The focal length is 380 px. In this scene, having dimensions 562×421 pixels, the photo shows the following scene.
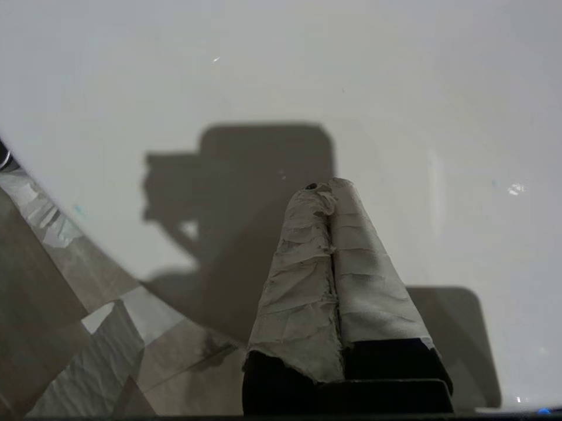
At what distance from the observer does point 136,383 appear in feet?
2.593

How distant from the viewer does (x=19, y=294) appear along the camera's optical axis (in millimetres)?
622

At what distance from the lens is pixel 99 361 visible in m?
0.570

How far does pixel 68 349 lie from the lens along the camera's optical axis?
670 mm

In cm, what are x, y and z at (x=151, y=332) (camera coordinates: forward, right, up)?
(78.6, -26.7, -25.2)

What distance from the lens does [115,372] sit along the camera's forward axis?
0.600 metres

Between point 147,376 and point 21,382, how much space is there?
0.290m

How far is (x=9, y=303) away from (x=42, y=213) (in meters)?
0.178

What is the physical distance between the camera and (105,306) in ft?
2.523

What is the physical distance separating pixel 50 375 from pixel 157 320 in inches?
8.80

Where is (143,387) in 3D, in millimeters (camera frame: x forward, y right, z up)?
(795, -288, -373)

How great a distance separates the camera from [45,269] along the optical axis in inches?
28.31

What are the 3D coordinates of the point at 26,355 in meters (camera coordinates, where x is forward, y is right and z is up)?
(0.574, -0.385, -0.219)

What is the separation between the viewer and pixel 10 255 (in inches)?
25.59

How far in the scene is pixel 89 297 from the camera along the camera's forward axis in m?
0.766
